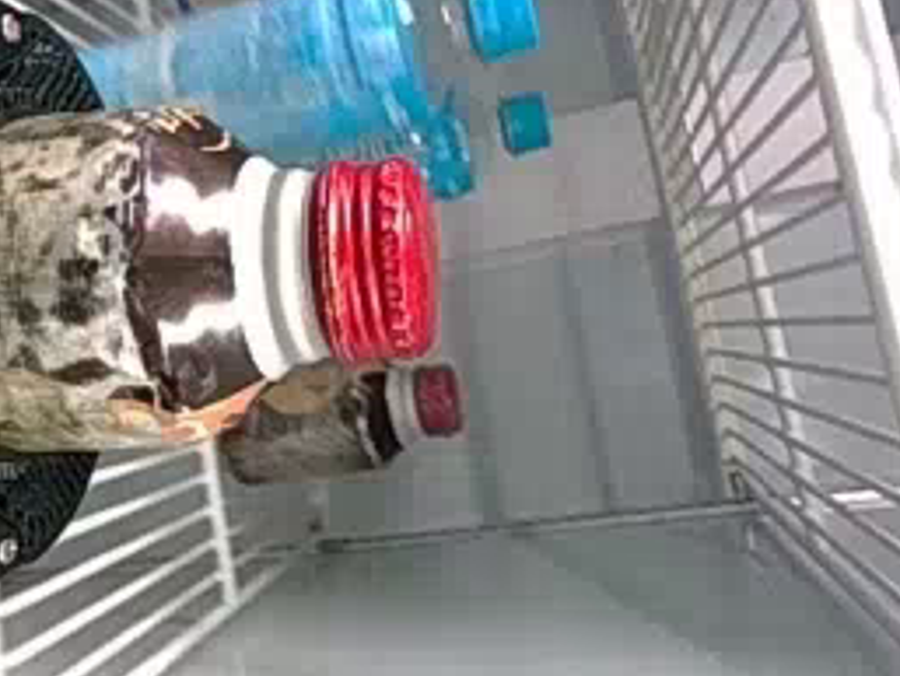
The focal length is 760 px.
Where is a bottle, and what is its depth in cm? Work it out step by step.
Pixel: (12, 278)
Edges: (68, 115), (89, 447)
Span in the image = sqrt((89 - 68)**2 + (447 - 115)**2) = 333 px
Real span ~ 6.2 cm
Depth = focal length * real span / span in the image = 760 * 6.2 / 333 = 14.2 cm
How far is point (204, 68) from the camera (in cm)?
28.3
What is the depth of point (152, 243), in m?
0.13
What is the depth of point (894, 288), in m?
0.18
